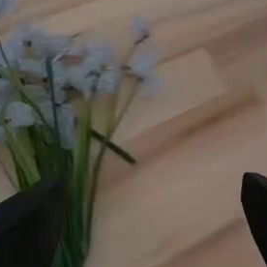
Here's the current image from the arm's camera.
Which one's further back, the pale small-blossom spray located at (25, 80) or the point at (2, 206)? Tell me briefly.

Probably the pale small-blossom spray located at (25, 80).

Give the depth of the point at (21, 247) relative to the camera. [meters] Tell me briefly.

Around 0.072 m.

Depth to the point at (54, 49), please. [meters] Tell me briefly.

0.241 m or so.

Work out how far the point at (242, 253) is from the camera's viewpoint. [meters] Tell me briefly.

Looks like 0.249 m.

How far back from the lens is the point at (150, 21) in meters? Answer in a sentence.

I'd say 0.261 m.

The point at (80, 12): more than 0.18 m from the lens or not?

yes

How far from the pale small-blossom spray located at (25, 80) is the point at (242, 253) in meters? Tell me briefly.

Somewhere around 0.215 m.

